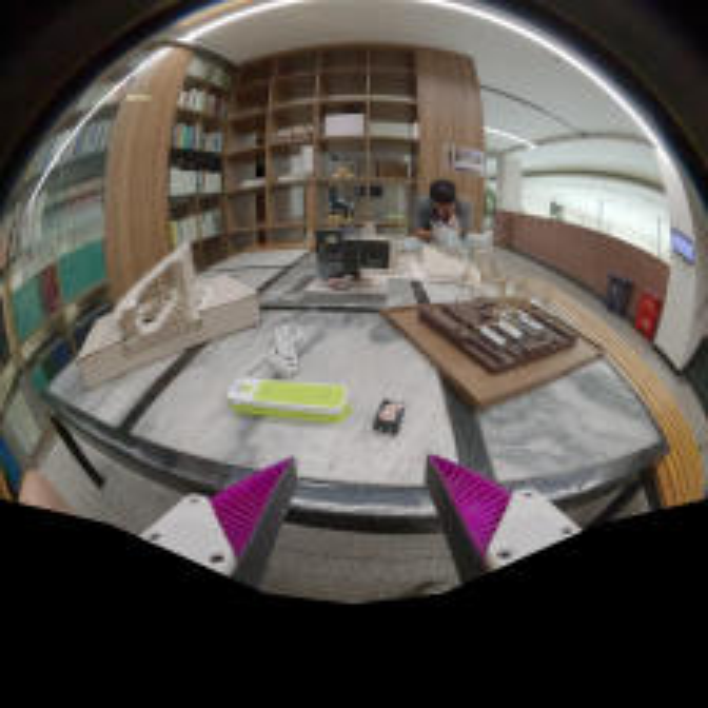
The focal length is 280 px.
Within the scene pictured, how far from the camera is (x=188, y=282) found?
56.3 centimetres

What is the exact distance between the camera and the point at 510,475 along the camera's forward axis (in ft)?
1.015

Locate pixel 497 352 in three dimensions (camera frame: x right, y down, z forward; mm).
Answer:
(307, -2, 539)

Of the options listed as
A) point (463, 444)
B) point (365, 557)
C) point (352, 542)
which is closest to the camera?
point (463, 444)

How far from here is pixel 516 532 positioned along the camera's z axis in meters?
0.066

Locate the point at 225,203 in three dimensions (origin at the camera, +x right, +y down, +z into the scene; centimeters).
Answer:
(-151.5, -176.1, 265.3)

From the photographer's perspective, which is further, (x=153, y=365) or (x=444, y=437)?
(x=153, y=365)

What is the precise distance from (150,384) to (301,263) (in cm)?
109.3

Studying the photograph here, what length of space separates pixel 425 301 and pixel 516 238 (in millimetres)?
6980

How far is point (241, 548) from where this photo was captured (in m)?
0.070

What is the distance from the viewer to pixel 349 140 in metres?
2.393

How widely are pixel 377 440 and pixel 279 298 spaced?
0.676 meters

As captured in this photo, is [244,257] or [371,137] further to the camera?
[371,137]

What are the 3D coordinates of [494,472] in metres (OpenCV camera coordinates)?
(0.192, 0.164, 0.319)

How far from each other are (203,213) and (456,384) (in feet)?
10.043

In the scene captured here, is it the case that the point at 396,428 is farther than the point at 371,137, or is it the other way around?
the point at 371,137

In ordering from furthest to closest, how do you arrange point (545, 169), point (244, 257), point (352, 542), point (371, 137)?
1. point (545, 169)
2. point (371, 137)
3. point (244, 257)
4. point (352, 542)

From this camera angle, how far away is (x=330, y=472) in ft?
1.094

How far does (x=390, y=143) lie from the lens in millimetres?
2461

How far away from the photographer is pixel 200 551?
60 millimetres

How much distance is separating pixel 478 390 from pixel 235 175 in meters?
3.636

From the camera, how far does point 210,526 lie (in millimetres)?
76

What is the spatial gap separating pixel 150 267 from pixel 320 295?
1748 mm
